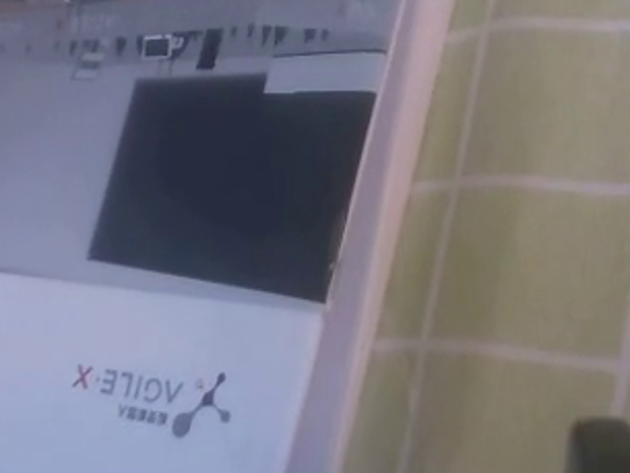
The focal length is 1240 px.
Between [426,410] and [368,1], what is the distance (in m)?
0.096

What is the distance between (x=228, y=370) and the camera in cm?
28.4

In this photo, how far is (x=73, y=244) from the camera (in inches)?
12.84

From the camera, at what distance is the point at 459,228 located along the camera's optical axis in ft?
0.965

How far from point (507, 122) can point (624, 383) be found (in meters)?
0.071

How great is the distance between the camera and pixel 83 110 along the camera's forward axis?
1.116 ft

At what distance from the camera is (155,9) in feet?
1.103

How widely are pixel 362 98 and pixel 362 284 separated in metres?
0.043

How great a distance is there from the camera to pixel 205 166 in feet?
1.010

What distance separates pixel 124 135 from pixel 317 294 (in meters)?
0.081

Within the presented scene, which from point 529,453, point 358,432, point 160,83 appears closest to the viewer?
point 529,453

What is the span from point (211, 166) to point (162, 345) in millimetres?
46

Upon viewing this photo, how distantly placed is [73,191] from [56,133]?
0.067 ft

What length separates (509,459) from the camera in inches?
10.58

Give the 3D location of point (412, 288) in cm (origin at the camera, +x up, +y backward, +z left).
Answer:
(-1.2, -29.6, -2.3)

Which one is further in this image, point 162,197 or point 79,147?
point 79,147

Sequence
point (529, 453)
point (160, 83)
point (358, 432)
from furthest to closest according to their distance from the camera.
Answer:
1. point (160, 83)
2. point (358, 432)
3. point (529, 453)

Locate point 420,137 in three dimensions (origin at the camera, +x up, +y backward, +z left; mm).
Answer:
(24, -306, -26)

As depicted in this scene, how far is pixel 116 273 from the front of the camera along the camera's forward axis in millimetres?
314

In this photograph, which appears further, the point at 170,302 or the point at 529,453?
the point at 170,302

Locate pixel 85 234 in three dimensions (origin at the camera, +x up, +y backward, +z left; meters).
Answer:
(0.000, -0.325, 0.059)

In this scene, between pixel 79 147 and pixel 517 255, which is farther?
pixel 79 147

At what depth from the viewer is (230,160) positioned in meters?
0.304
